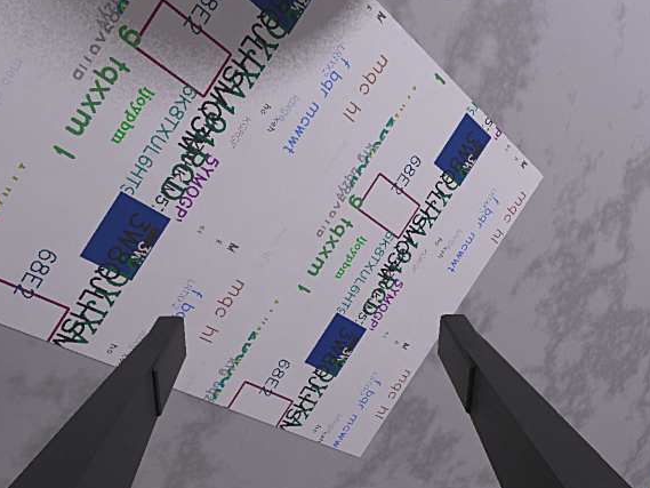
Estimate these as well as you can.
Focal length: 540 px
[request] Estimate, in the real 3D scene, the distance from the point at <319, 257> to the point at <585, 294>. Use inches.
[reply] Around 8.7 inches.
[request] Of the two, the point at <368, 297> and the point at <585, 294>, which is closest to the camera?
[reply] The nearer one is the point at <368, 297>.
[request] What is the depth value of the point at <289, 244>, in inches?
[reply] About 10.6 inches.
